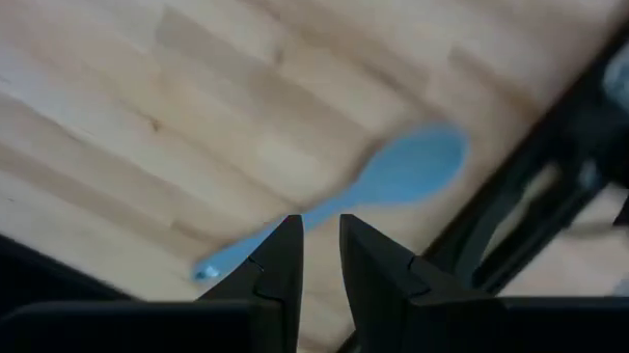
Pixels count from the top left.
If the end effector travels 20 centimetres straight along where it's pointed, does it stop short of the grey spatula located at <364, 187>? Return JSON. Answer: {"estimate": false}
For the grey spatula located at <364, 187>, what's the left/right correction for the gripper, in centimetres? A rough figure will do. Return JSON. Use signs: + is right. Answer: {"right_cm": 5}
